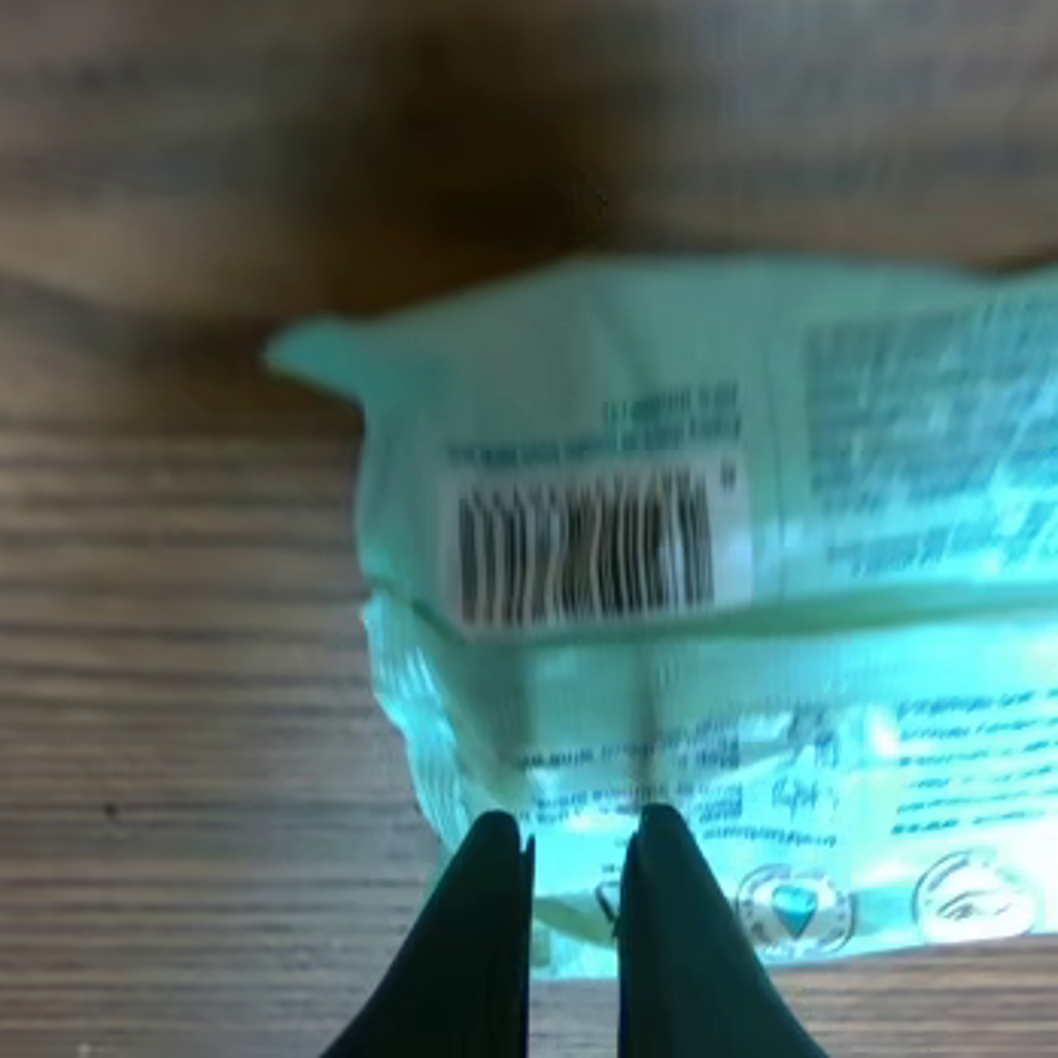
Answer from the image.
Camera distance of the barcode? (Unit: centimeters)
8.9 centimeters
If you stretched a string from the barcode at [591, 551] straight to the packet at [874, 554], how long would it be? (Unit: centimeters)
2.5 centimeters
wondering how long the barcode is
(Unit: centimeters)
2.4 centimeters
